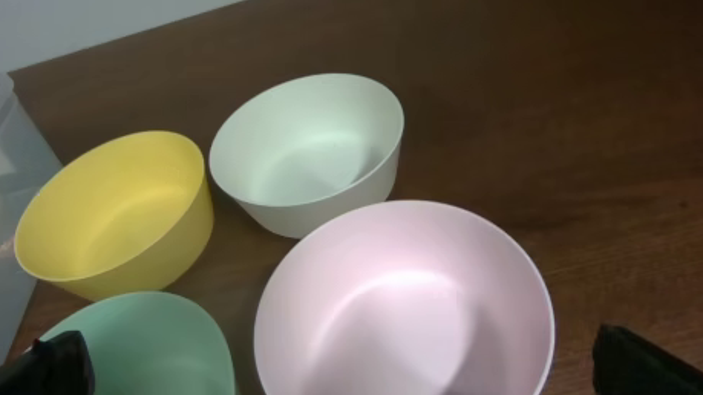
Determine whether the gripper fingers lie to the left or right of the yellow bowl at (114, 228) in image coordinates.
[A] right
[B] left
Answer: [A]
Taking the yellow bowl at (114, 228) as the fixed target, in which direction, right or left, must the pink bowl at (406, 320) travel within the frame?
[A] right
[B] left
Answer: [B]
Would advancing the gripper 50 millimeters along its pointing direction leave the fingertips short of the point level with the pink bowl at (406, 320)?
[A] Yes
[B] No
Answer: [A]
